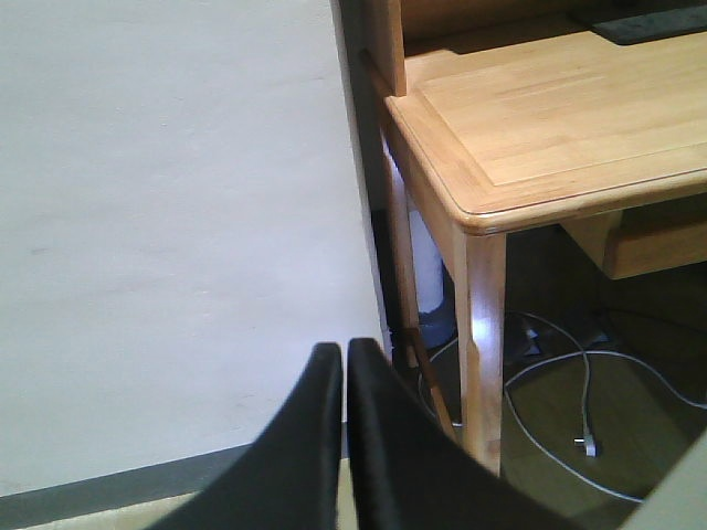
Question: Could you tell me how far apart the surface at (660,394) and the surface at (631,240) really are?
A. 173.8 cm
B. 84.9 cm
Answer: B

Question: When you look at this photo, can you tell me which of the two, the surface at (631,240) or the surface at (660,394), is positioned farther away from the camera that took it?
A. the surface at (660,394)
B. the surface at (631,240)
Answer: A

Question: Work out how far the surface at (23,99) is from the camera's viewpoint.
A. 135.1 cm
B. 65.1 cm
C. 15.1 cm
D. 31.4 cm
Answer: B

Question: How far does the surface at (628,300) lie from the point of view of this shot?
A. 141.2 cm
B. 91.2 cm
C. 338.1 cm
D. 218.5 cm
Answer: A

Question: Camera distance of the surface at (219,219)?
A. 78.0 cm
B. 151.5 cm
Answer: A

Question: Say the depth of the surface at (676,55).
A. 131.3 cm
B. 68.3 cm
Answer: B

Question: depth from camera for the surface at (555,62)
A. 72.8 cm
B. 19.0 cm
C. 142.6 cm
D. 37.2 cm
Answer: A

